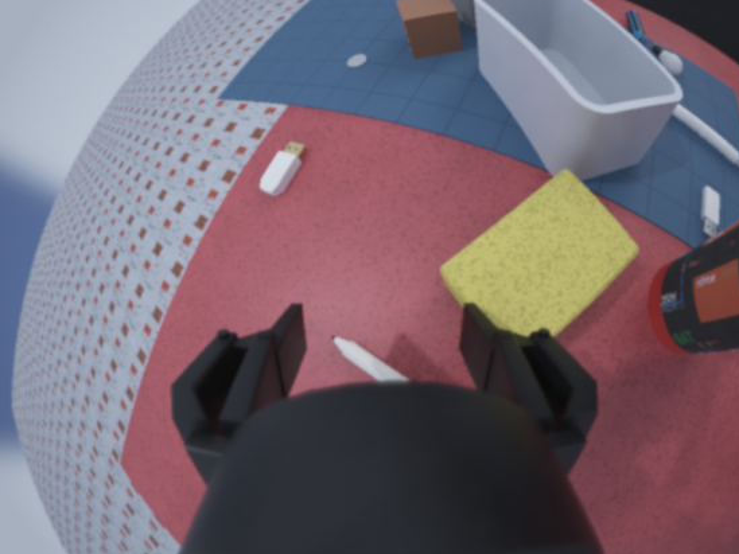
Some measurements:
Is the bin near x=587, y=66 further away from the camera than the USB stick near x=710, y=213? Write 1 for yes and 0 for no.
1
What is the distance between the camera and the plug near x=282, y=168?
~222 mm
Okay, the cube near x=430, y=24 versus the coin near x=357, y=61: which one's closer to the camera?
The cube
